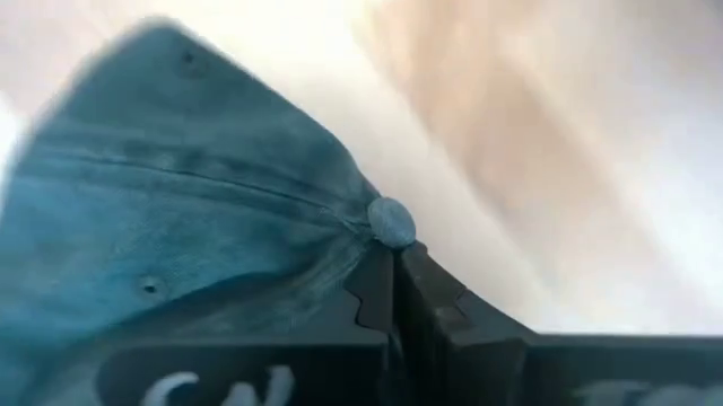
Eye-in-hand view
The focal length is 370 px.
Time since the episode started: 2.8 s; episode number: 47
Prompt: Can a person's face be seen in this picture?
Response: No

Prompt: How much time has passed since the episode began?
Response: 2.8 seconds have passed since the episode began.

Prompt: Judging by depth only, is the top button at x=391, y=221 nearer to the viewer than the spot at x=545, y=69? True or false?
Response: True.

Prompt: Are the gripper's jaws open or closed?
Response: Closed

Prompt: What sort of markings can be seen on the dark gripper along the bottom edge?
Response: Blurry white lettering

